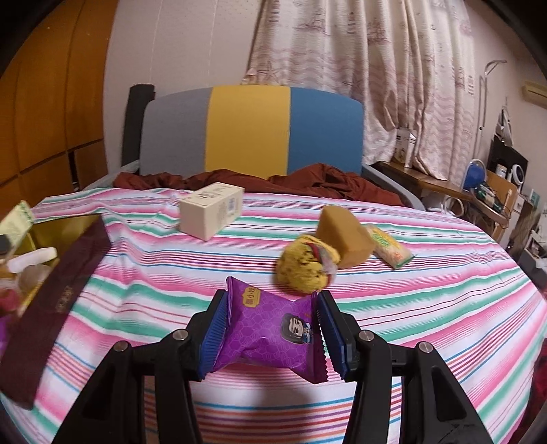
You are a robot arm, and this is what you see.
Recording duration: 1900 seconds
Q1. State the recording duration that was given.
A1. The recording duration is 1900 seconds.

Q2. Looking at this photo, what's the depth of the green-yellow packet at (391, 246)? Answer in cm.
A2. Approx. 27.1 centimetres

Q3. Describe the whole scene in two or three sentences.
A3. A black gripper holds a shiny purple packet above a bed with a pink, green and white striped sheet. A pale box, a yellow bundle, a tan block and a small packet lie on the bed, with a dark-sided bin of items at the left. Behind them are a reddish-brown cloth, a headboard in grey, yellow and blue, a patterned curtain and a cluttered wooden desk.

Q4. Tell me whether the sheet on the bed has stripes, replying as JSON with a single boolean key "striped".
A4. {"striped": true}

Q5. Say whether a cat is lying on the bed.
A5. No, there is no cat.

